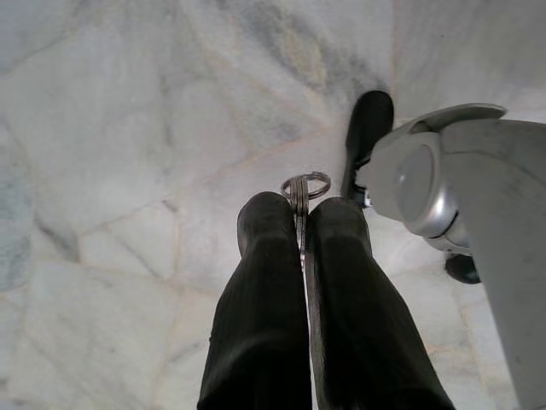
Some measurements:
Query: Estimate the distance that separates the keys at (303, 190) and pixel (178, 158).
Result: roughly 0.577 m
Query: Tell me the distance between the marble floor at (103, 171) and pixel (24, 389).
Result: Around 0.651 m.
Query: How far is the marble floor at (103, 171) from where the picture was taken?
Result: 0.664 m, roughly.
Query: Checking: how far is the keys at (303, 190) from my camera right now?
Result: It's about 0.105 m away.
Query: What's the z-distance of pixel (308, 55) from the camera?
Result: Estimated at 0.573 m.
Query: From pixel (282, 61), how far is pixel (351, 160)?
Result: 0.204 m
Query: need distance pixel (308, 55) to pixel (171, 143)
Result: Approximately 0.288 m.
